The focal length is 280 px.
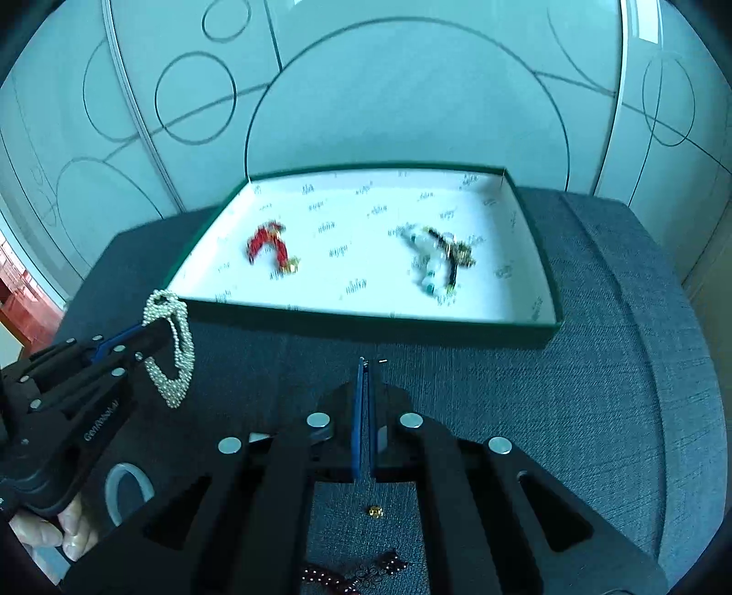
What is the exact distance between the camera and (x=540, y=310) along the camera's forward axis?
7.03 inches

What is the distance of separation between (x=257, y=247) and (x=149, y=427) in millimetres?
199

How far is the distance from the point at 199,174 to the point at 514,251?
0.452 metres

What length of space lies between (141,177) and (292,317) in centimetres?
46.1

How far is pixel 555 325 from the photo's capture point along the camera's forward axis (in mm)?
145

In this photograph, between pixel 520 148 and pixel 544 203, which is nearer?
pixel 544 203

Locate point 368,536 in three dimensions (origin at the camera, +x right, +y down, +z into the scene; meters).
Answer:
(0.001, 0.133, 0.114)

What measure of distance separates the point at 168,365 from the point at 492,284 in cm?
28.7

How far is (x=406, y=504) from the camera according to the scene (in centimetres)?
12.5

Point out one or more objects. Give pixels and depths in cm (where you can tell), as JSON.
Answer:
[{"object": "box", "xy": [366, 316], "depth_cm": 16.8}, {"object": "small gold bead", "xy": [375, 511], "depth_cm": 12.3}, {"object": "clear ring", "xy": [131, 492]}]

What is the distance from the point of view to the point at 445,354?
18.2 cm

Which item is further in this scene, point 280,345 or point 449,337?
point 280,345

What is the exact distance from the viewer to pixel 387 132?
314 millimetres

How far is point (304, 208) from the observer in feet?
1.027

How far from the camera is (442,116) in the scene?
0.288m

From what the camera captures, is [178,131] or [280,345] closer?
[280,345]

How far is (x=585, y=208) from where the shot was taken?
269 millimetres

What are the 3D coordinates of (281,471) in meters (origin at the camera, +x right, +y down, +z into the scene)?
(-0.018, 0.038, 0.050)
